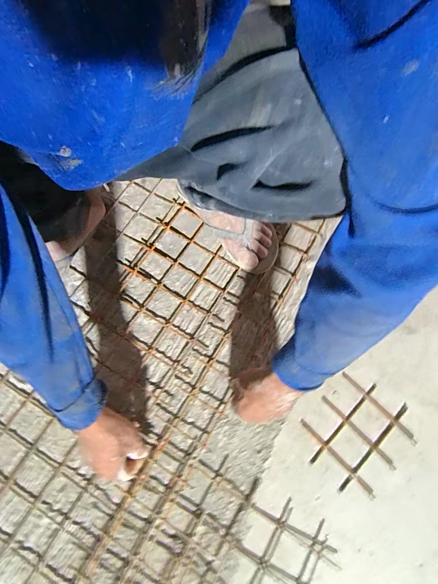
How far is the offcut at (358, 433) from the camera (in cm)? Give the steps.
Opposite edges: (405, 404), (338, 491)
Actual span ≈ 17.9 cm
Span in pixels = √((405 − 338)² + (491 − 404)²) = 110 px
Focal length ≈ 300 px
Depth = focal length × actual span / span in pixels = 300 × 17.9 / 110 = 48.8 cm
